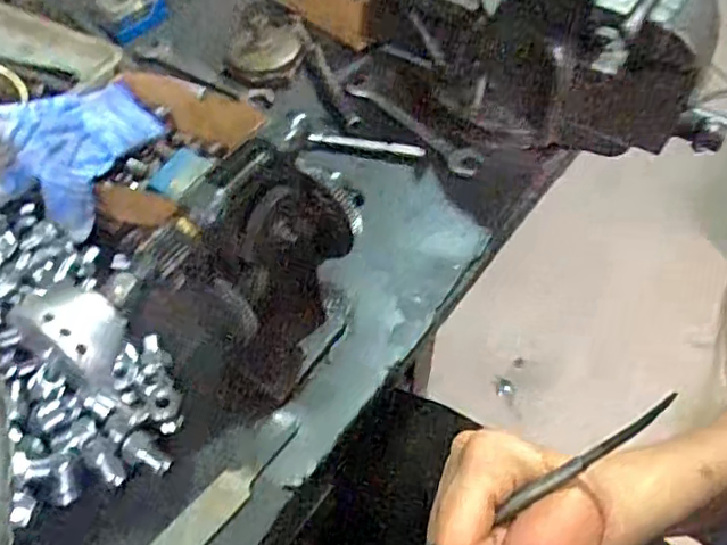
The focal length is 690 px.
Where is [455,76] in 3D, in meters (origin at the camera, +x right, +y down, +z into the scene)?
(0.084, -0.180, 0.646)

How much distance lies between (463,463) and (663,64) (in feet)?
1.373

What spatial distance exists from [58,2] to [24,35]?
12.6cm

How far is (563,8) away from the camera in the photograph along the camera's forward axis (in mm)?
562

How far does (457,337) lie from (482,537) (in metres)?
0.918

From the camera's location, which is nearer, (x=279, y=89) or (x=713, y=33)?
(x=713, y=33)

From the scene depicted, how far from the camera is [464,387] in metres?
1.194

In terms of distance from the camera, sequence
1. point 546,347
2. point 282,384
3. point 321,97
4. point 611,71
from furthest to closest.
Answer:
point 546,347 → point 321,97 → point 611,71 → point 282,384

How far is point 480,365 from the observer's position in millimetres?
1194

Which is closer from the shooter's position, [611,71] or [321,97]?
[611,71]

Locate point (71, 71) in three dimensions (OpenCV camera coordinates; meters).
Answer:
(-0.283, -0.194, 0.662)

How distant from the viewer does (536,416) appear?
1.211 metres

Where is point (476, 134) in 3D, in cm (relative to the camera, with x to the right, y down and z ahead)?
(10.5, -12.9, 66.0)

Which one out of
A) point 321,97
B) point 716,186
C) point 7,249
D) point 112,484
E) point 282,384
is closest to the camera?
point 112,484

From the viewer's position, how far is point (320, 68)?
726 millimetres

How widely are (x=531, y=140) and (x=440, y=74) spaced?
106mm

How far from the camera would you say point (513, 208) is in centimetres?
66.3

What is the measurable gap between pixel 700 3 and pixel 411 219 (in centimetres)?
27.6

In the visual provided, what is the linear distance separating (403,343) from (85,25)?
527 millimetres

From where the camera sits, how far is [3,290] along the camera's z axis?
19.67 inches

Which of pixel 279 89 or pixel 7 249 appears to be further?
pixel 279 89

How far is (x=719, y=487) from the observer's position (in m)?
0.330

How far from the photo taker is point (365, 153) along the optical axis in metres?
0.651
